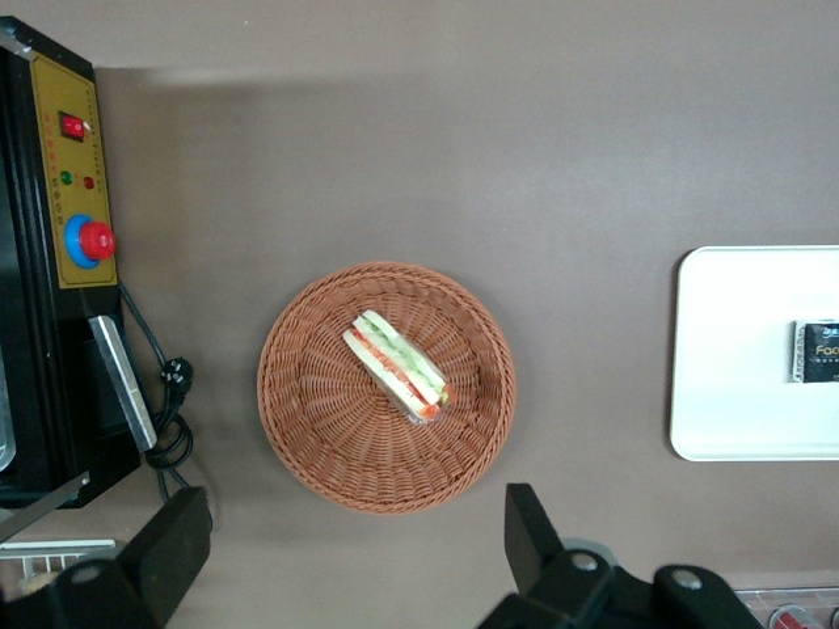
Scanning sideways across the image, starting from which edge, right or left, would the cream tray seen at column 734, row 342 turn up sooner?
right
If the sandwich were nudged slightly to the left from the camera's view, would the sandwich and the red button seen at column 97, row 240 end up closer together or further apart?
closer together
